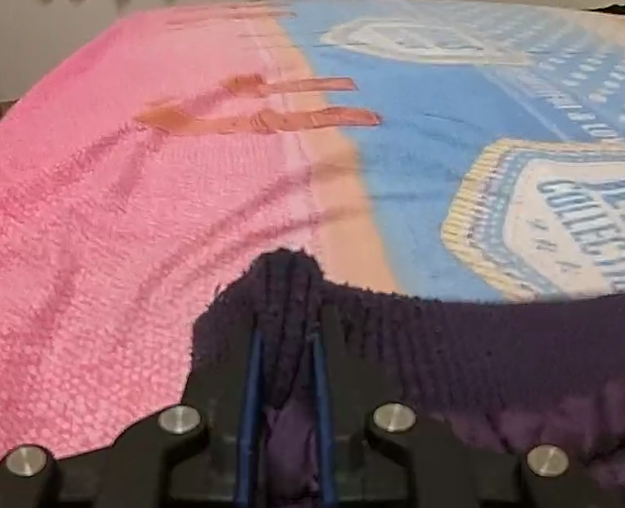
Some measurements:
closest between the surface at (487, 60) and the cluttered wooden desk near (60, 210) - Not visible
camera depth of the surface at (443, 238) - 38 cm
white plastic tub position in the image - No white plastic tub visible
